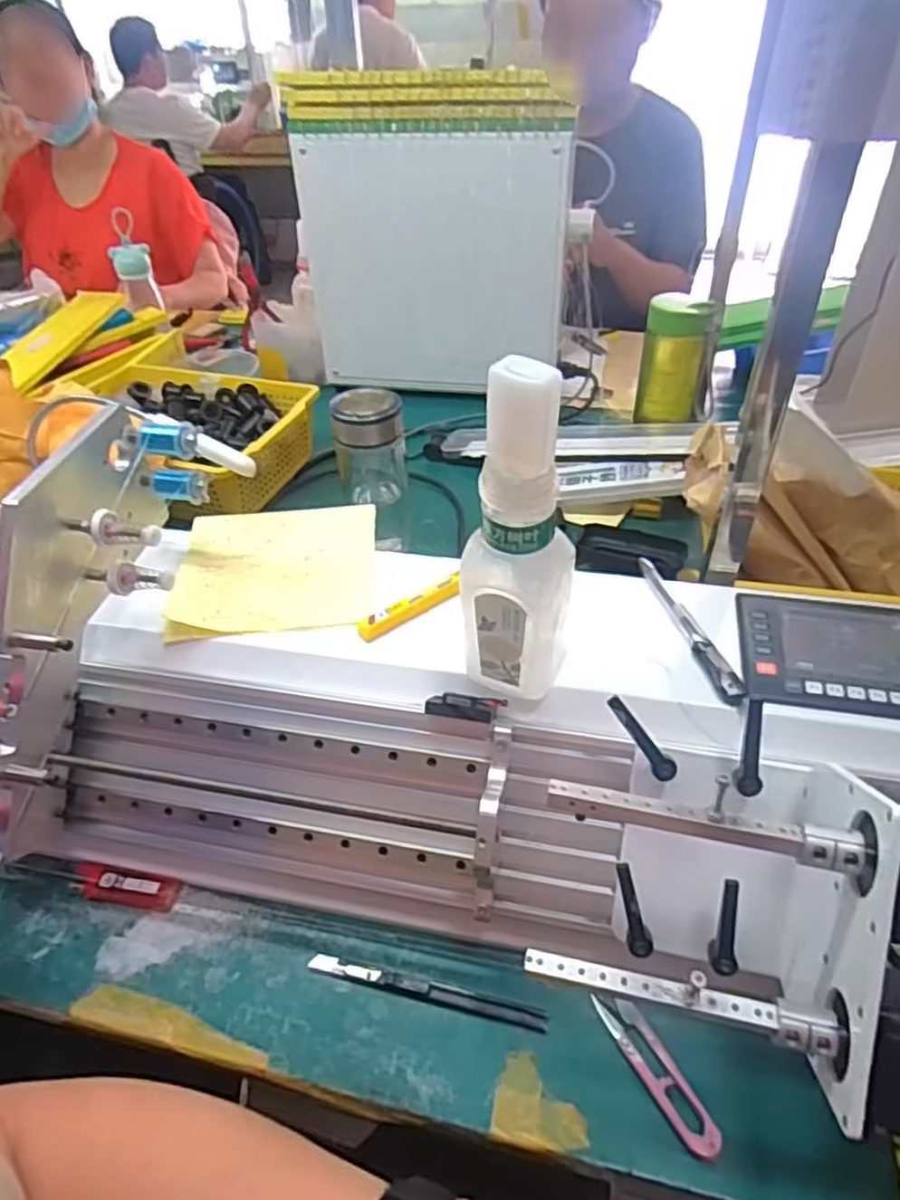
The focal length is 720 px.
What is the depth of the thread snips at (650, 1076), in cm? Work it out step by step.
Edges: (607, 998), (715, 1161)
Physical size across the view ≈ 11.2 cm
Apparent size = √((715 - 607)² + (1161 - 998)²) = 196 px
Distance = focal length × physical size / apparent size = 720 × 11.2 / 196 = 41.1 cm
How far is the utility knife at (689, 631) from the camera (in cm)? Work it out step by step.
Edges: (645, 558), (739, 707)
Physical size across the view ≈ 11.8 cm
Apparent size = √((739 - 645)² + (707 - 558)²) = 176 px
Distance = focal length × physical size / apparent size = 720 × 11.8 / 176 = 48.3 cm
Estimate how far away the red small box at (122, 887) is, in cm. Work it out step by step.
Edges: (76, 879), (178, 899)
Physical size across the view ≈ 7.5 cm
Apparent size = √((178 - 76)² + (899 - 879)²) = 104 px
Distance = focal length × physical size / apparent size = 720 × 7.5 / 104 = 51.9 cm
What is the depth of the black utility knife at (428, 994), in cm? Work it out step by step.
Edges: (308, 961), (546, 1023)
Physical size across the view ≈ 15.5 cm
Apparent size = √((546 - 308)² + (1023 - 961)²) = 246 px
Distance = focal length × physical size / apparent size = 720 × 15.5 / 246 = 45.4 cm
